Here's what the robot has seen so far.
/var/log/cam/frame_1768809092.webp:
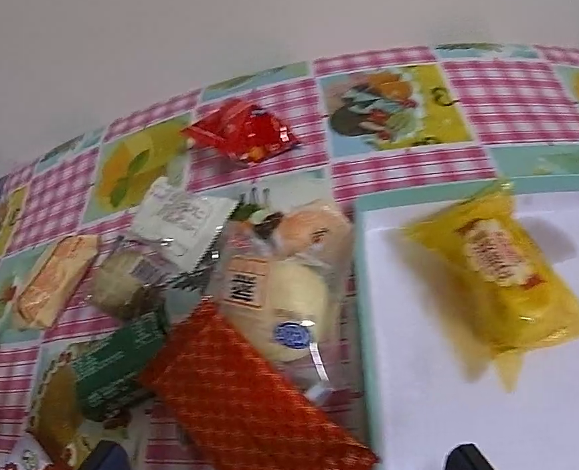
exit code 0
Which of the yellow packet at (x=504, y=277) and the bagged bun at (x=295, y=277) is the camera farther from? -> bagged bun
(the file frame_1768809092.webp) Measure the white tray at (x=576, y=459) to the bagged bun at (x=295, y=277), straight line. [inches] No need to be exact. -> 7
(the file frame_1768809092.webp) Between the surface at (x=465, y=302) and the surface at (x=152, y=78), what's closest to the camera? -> surface at (x=465, y=302)
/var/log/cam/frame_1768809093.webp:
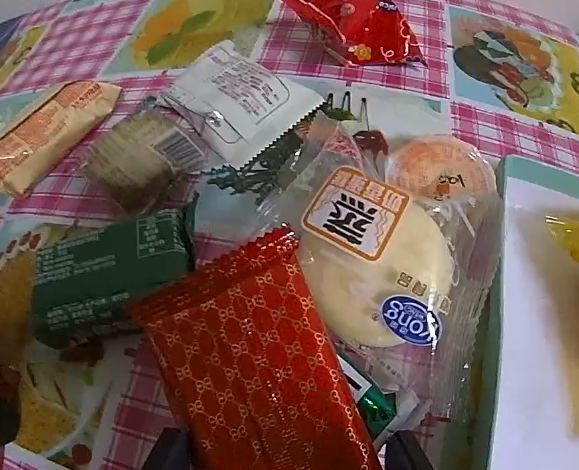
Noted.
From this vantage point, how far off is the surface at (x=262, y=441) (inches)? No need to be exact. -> 4
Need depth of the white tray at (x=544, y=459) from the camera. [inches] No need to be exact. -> 5
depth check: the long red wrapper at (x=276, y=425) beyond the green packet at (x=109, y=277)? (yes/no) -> no
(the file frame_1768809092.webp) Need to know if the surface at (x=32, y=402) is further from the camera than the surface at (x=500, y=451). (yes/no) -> yes
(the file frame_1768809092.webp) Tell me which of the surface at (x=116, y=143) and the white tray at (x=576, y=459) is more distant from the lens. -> surface at (x=116, y=143)
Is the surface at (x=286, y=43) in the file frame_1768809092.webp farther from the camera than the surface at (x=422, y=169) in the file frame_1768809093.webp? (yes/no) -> yes
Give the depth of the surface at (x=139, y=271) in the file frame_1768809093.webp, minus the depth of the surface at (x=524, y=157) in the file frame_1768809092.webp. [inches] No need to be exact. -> -5
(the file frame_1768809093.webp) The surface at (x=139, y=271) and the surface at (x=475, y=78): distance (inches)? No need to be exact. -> 9
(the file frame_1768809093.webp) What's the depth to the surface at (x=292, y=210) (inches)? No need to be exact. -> 6
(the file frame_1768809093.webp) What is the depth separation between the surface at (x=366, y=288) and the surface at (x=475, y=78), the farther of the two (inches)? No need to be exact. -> 5
